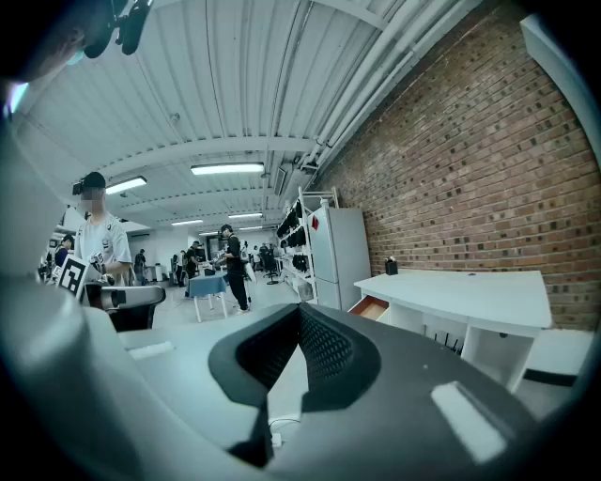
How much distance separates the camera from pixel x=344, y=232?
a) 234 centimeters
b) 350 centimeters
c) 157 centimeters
c)
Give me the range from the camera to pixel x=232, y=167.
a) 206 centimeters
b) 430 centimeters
a)
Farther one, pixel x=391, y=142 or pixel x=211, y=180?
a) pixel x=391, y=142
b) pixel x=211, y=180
b)
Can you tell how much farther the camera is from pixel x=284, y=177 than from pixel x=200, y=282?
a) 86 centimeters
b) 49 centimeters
a)
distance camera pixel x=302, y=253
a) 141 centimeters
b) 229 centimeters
b)
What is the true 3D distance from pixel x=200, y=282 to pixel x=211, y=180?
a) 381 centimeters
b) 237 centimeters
b)
